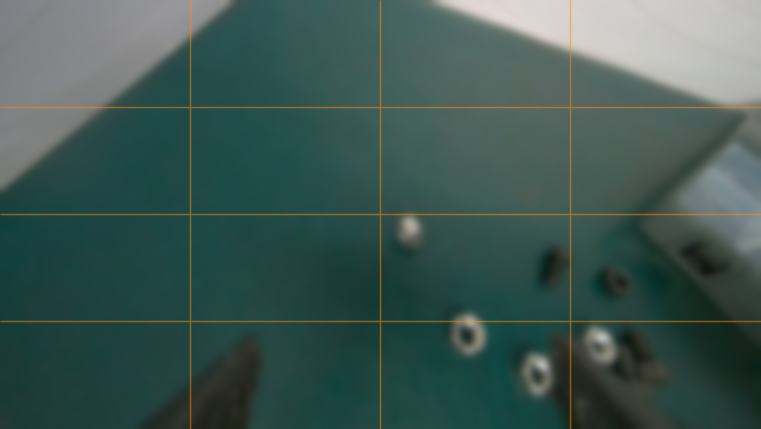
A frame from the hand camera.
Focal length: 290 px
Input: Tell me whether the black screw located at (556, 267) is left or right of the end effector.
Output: right
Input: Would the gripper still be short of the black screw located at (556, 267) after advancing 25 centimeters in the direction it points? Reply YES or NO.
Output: NO
